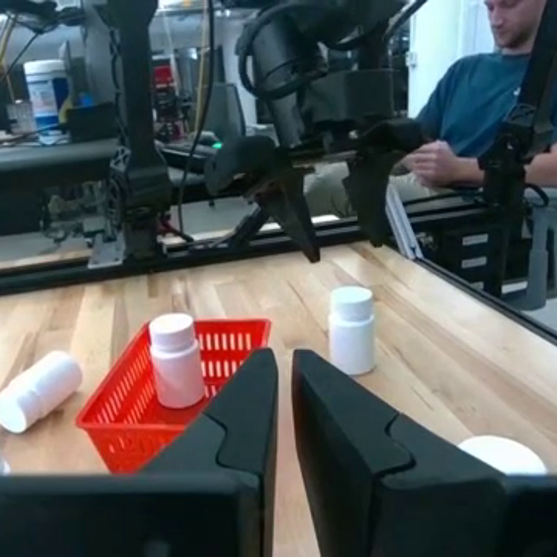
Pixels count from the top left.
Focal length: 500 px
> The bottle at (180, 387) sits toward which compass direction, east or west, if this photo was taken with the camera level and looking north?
west
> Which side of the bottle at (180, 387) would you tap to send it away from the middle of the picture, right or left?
right
